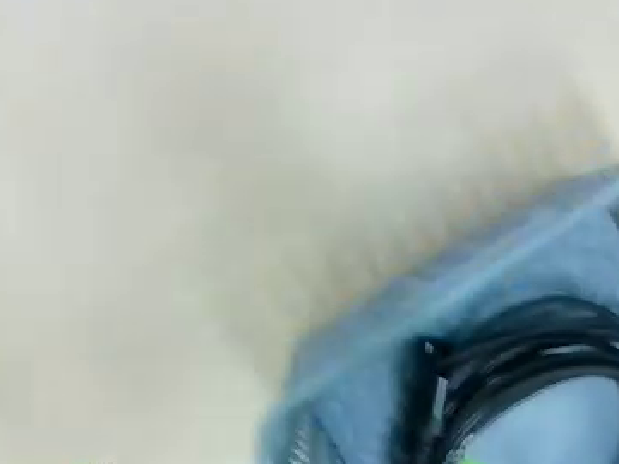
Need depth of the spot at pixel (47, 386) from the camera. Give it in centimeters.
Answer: Roughly 31.5 centimeters from the viewpoint.
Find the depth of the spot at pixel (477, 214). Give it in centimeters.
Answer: Its depth is about 32.2 centimeters.
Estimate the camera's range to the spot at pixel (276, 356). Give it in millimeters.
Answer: About 320 millimeters.
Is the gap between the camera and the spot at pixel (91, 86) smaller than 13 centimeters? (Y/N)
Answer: N.
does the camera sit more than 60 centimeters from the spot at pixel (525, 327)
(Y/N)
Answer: N.
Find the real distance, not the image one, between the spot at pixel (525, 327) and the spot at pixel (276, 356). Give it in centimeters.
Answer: That's roughly 13.2 centimeters.
